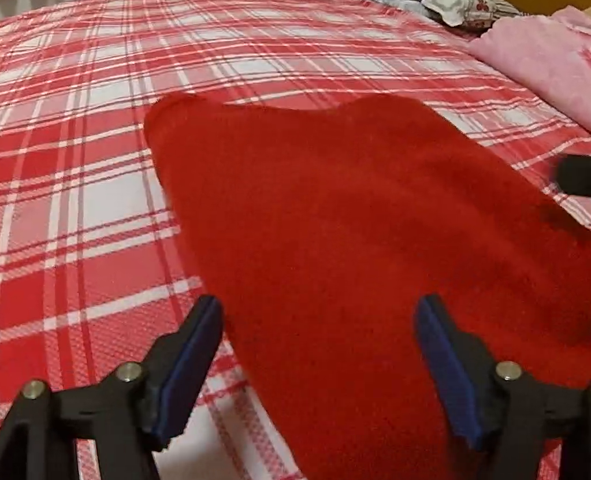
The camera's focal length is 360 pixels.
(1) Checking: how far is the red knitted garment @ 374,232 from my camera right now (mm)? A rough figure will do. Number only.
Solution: 147
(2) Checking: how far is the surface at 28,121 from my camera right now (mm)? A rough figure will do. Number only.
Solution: 251
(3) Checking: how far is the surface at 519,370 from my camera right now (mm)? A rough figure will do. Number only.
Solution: 71
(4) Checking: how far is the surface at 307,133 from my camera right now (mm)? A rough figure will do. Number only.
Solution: 197
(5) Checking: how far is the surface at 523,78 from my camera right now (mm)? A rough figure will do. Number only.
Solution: 525
